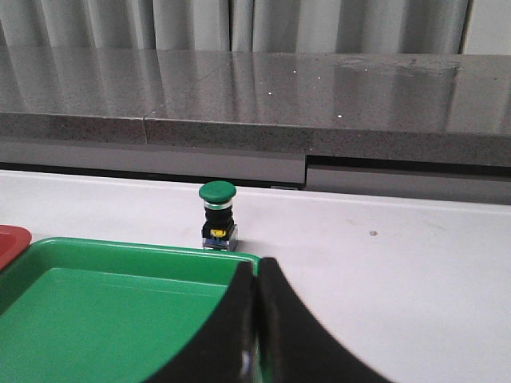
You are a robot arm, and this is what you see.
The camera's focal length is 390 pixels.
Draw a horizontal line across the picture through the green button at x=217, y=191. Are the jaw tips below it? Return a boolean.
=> True.
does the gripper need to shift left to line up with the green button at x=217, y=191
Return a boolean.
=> true
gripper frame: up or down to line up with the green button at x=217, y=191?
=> Down.
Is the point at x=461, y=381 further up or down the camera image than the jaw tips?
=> Down.
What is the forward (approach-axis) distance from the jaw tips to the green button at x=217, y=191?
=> Approximately 0.268 metres.
